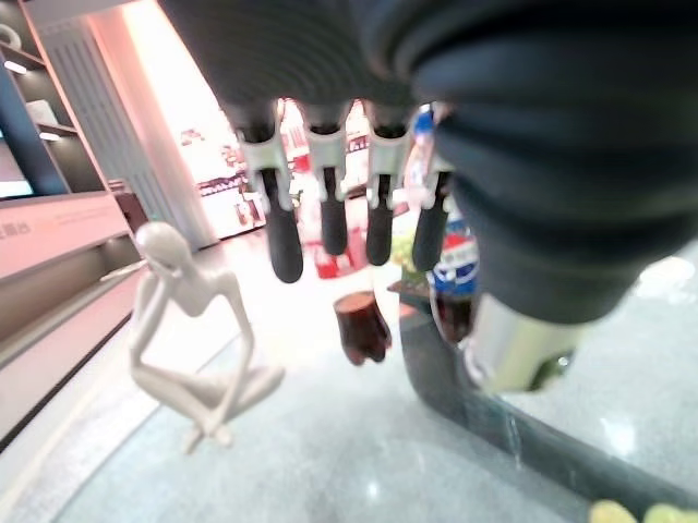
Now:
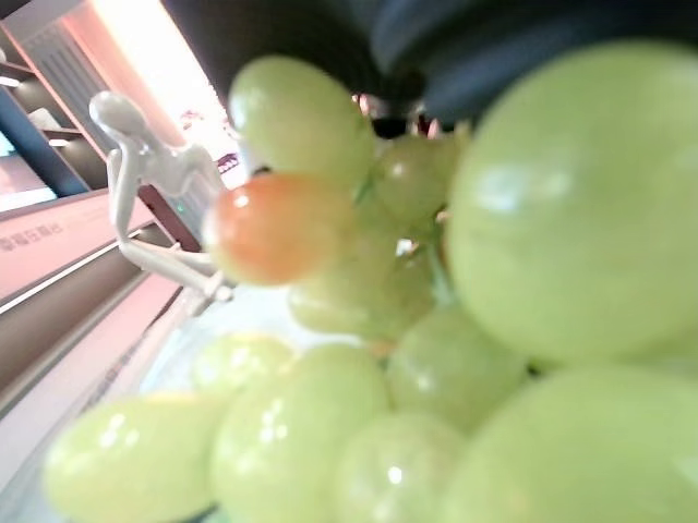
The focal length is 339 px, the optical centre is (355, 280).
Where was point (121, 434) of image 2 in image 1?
out of view
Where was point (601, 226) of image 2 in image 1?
out of view
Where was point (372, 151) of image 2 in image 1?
out of view
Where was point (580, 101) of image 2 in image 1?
out of view
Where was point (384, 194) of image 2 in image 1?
out of view
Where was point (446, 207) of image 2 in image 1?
out of view
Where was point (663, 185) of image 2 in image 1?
out of view
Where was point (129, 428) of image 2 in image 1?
out of view
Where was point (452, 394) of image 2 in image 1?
out of view
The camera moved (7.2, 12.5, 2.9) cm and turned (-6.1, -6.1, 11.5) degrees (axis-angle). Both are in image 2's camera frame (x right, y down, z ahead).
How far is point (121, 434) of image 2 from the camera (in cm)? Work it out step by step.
In image 1: out of view, so can't triangulate
Depth ≈ 6.3 cm
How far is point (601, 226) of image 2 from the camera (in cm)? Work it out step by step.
In image 1: out of view, so can't triangulate
Depth ≈ 4.2 cm
